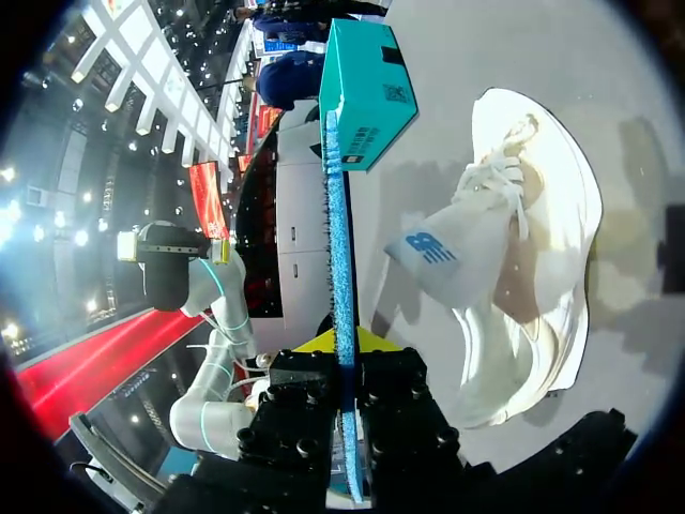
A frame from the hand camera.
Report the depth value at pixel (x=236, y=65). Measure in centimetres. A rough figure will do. I'd estimate 502 centimetres.
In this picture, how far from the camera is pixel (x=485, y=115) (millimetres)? 142 millimetres or so.
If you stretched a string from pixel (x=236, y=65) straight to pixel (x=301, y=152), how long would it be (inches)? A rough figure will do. It comes to 246 inches.
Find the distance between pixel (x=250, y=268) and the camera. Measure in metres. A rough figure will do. Somewhere near 2.53 metres.
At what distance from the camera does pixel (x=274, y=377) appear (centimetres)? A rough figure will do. Roughly 6 centimetres.
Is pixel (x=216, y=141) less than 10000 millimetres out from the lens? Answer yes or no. yes
